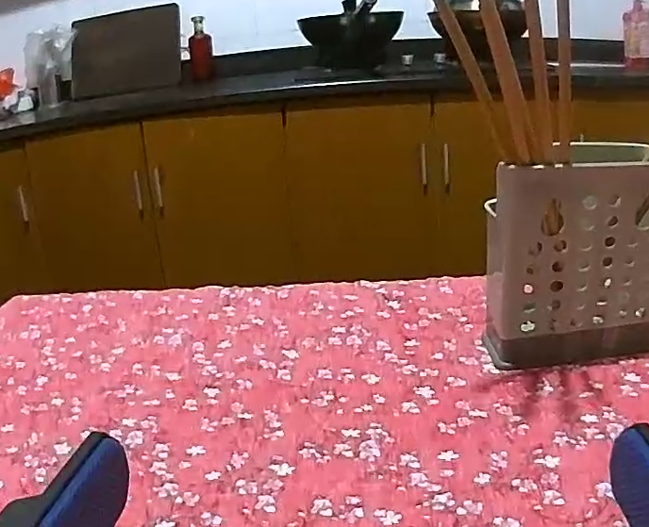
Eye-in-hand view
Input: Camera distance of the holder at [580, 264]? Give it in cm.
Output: 36.0 cm
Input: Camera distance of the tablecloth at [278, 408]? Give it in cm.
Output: 36.4 cm
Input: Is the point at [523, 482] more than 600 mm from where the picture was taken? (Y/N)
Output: N
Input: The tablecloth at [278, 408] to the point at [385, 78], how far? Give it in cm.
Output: 121.4 cm
